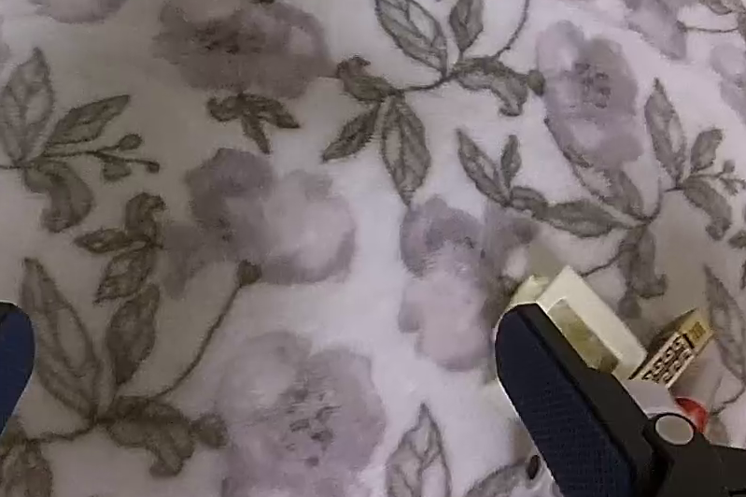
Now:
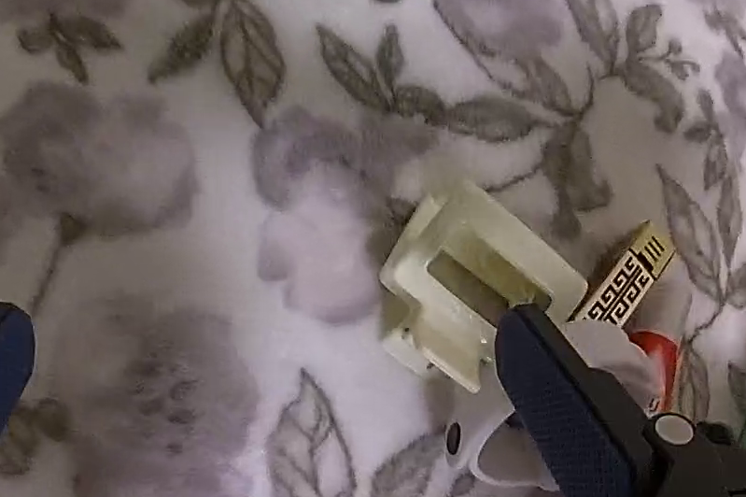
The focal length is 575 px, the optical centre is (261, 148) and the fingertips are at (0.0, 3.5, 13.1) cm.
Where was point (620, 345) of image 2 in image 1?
[663, 401]
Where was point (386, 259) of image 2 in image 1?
[495, 322]
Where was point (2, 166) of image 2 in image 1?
[190, 214]
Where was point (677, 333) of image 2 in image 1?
[708, 404]
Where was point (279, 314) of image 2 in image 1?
[410, 358]
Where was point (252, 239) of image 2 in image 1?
[395, 297]
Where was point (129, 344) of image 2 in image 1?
[287, 373]
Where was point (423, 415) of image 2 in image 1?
[508, 449]
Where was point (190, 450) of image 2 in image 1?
[324, 464]
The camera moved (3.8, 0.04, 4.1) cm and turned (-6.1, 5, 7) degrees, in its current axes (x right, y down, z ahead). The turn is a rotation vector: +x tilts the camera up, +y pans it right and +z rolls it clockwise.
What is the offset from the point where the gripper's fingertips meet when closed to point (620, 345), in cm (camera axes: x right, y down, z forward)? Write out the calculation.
Match in image 1: (663, 401)
Lens distortion: too large to triangulate
Depth ~ 12.3 cm
Right of the camera ~ 9.4 cm
Down from the camera ~ 5.2 cm
Offset = (right, down, depth) - fingertips = (9.4, 5.2, 12.3) - (0.0, 3.5, 13.1) = (9.4, 1.7, -0.8) cm
Between the fingers? no
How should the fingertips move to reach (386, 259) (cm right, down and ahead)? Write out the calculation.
Match in image 1: (495, 322)
Lens distortion: too large to triangulate
Depth ~ 16.6 cm
Right of the camera = (x - centre x) * depth / focal length = (386 - 261) * 16.6 / 575 = 3.6 cm
Down from the camera = (y - centre y) * depth / focal length = (259 - 148) * 16.6 / 575 = 3.2 cm
Offset = (right, down, depth) - fingertips = (3.6, 3.2, 16.6) - (0.0, 3.5, 13.1) = (3.6, -0.3, 3.5) cm
Between the fingers? no
